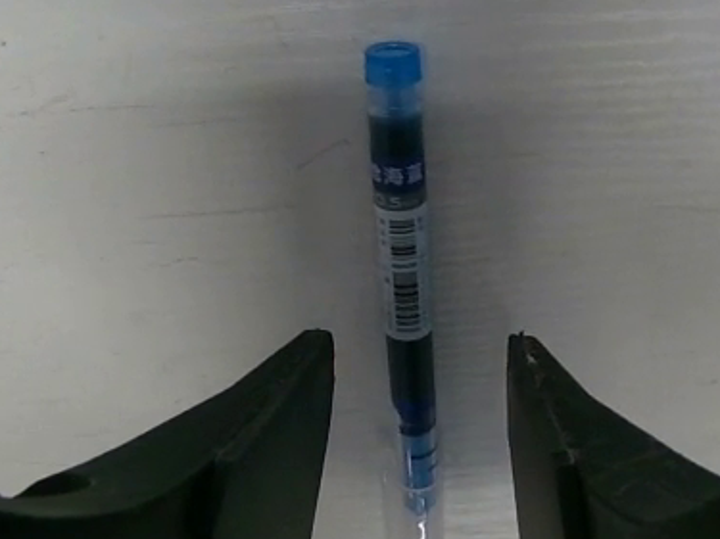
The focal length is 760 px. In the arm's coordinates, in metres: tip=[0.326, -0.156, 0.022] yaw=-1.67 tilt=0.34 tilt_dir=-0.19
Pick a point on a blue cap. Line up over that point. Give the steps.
Blue cap: pixel (392, 64)
Spot straight below the gripper: (417, 337)
Error right in the image ≈ -0.003 m
Error up in the image ≈ 0.056 m
Image right, in the arm's axes = (cos(yaw), sin(yaw)) = (cos(-1.67), sin(-1.67)) = (-0.099, -0.995)
Image up, in the arm's axes = (-sin(yaw), cos(yaw)) = (0.995, -0.099)
Move = error right * image right + error up * image up = -0.003 * (-0.099, -0.995) + 0.056 * (0.995, -0.099) = (0.056, -0.003) m
Goal = tip + move = (0.326, -0.156) + (0.056, -0.003) = (0.382, -0.159) m
Length of the move = sqrt(0.056^2 + (-0.003)^2) = 0.056 m
Already lined up (within 0.02 m)? 0.056 >= 0.02, so no
